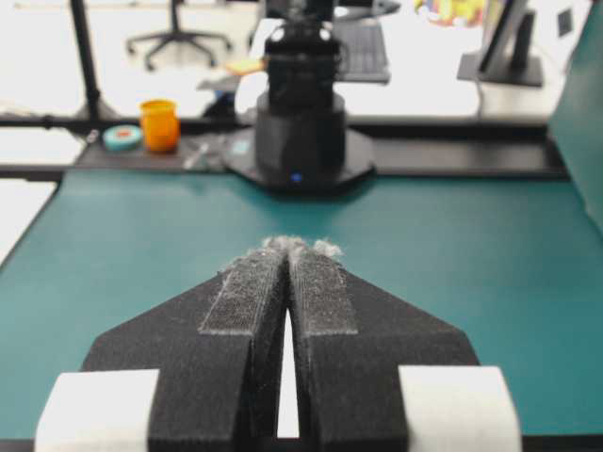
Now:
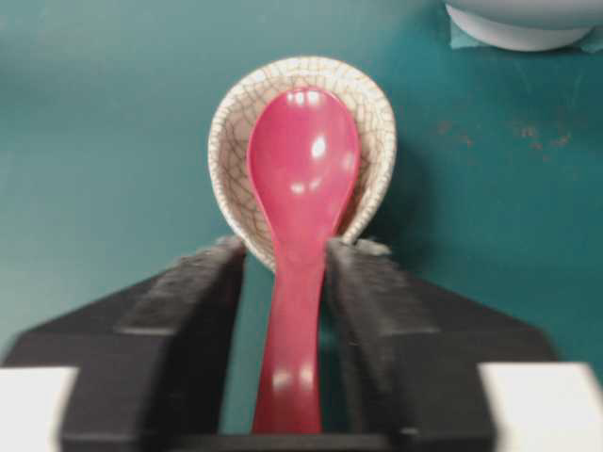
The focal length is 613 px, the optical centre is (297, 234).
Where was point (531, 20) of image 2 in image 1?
out of view
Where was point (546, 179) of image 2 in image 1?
out of view
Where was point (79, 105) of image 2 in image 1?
out of view
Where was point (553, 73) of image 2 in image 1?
out of view
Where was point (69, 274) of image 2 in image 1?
out of view
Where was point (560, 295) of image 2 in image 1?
out of view
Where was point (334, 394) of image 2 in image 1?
out of view
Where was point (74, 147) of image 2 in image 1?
out of view
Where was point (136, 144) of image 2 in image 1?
out of view
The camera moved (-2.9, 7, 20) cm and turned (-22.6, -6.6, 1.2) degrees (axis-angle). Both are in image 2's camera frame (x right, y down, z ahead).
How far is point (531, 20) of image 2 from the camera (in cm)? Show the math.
In image 1: out of view, so can't triangulate
Depth by eye ~ 21.3 cm
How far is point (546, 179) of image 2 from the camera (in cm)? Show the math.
In image 1: out of view, so can't triangulate
Depth by eye ~ 22.3 cm
